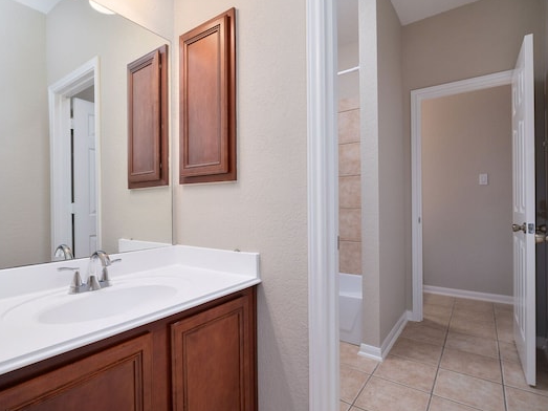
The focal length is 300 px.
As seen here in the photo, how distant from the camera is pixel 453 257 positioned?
3.35m

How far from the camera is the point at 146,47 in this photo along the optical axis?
1511mm

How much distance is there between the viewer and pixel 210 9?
145 centimetres

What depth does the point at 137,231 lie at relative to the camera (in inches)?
57.9

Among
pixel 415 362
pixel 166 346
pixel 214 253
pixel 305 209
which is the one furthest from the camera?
pixel 415 362

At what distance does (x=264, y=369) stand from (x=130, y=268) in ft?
2.45

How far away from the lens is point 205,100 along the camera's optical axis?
4.69 feet

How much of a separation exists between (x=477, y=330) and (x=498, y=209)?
4.46 feet

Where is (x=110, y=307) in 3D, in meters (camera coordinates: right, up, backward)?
(-0.63, -0.39, -1.15)

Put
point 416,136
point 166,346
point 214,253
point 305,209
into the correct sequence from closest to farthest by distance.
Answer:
1. point 166,346
2. point 305,209
3. point 214,253
4. point 416,136

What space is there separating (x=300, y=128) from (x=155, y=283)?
865mm

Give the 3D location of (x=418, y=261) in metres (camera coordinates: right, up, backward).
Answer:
(1.28, -0.50, -2.68)

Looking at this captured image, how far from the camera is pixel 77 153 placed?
4.17 ft

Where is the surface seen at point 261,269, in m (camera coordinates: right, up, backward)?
(-0.05, -0.27, -1.28)

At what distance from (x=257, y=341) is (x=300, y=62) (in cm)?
115

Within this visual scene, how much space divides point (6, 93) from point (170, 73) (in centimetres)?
72

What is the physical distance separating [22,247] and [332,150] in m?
1.19

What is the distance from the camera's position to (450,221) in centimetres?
338

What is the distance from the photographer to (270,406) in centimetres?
125

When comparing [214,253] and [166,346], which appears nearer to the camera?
[166,346]

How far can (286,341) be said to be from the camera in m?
1.22

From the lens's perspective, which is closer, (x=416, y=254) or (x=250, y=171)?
(x=250, y=171)

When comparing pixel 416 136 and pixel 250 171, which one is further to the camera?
pixel 416 136
